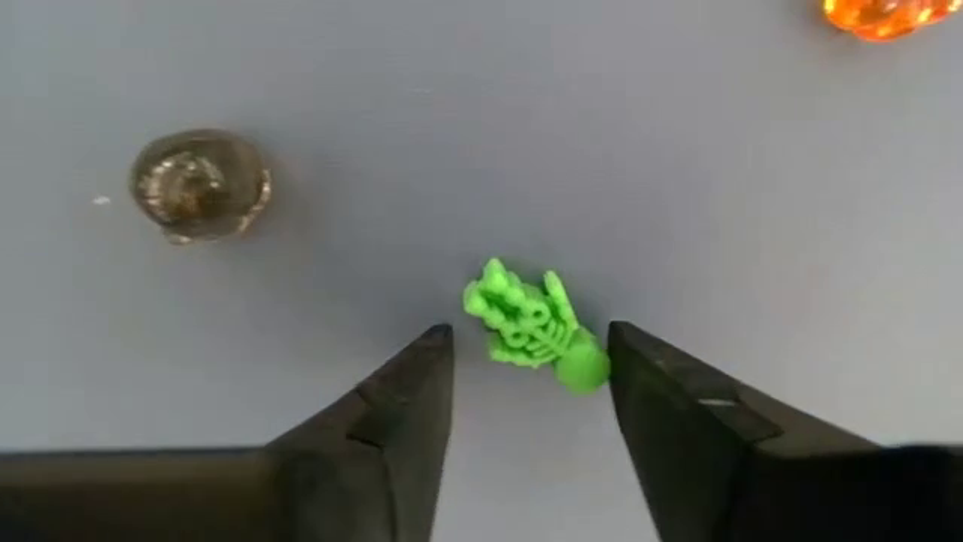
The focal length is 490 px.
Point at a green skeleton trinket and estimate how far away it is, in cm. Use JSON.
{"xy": [530, 327], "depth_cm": 9.7}
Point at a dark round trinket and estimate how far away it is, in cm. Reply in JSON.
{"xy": [202, 182], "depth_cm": 8.1}
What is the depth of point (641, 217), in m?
0.10
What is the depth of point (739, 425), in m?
0.06
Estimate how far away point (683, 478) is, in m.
0.07
